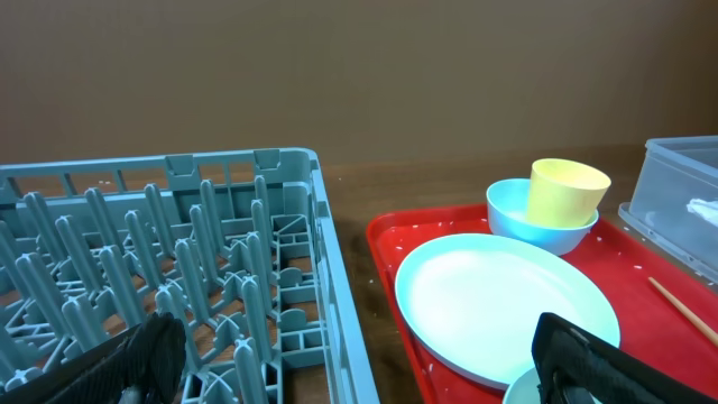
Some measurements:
[request] Using camera axes x right, y down, z forward, what displacement in millimeters would take the gripper's fingertips to the yellow cup?
[reply] 209, -33, 284
